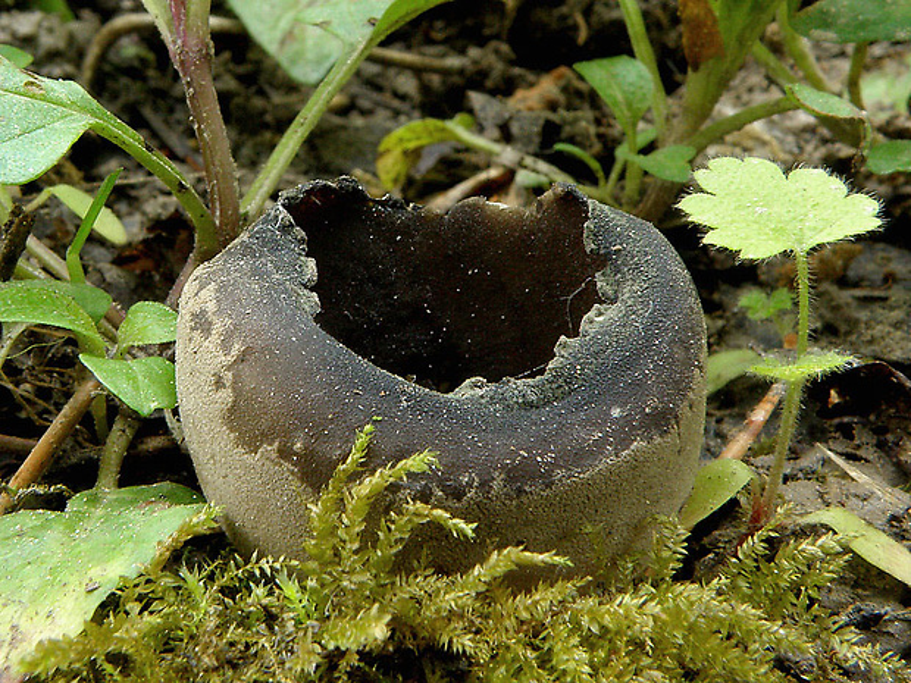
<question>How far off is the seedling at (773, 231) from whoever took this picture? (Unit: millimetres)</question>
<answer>104 mm</answer>
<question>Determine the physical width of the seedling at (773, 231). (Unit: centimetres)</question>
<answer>1.4 cm</answer>
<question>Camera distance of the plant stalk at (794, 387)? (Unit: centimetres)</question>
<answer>10.8 cm</answer>
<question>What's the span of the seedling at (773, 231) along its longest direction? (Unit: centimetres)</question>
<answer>2.8 cm</answer>
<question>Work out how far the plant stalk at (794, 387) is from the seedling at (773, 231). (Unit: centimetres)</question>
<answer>1.3 cm</answer>
